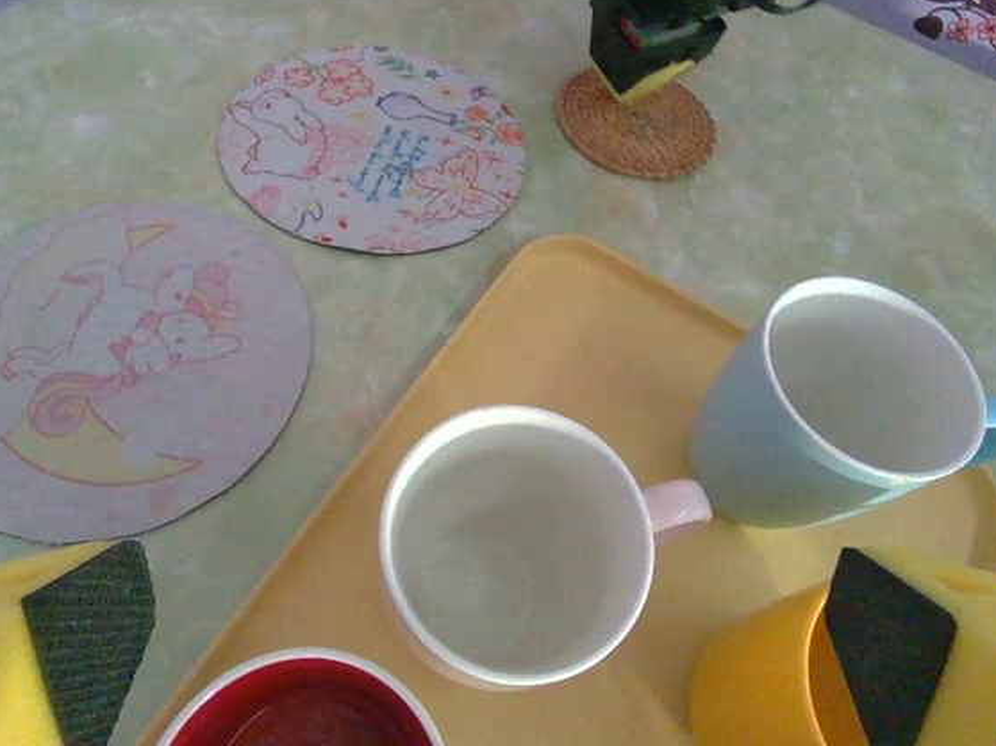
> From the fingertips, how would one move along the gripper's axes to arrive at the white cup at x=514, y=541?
1.1 cm right, 15.4 cm down, 14.3 cm forward
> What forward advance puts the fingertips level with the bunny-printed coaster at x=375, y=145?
roughly 34.9 cm
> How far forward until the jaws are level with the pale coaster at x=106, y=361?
roughly 20.3 cm
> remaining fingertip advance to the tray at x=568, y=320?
roughly 25.5 cm
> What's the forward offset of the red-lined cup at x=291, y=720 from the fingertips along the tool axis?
roughly 7.7 cm
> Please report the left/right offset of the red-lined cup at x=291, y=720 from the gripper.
7.0 cm left
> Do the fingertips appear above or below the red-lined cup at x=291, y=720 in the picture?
above
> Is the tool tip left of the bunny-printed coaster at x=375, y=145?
nope
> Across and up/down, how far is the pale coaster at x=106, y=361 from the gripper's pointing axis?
17.9 cm left, 10.5 cm down
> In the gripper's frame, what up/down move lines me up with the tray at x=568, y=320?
10.9 cm down
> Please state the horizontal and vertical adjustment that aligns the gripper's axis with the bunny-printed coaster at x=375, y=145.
7.0 cm left, 4.3 cm down
